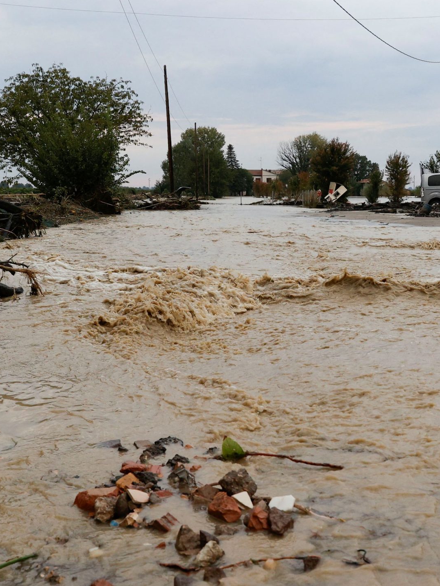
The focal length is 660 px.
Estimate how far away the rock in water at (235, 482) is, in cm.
234.6
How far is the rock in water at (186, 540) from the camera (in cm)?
197.4
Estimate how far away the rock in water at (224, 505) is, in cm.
218.2
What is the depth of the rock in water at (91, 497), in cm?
225.0
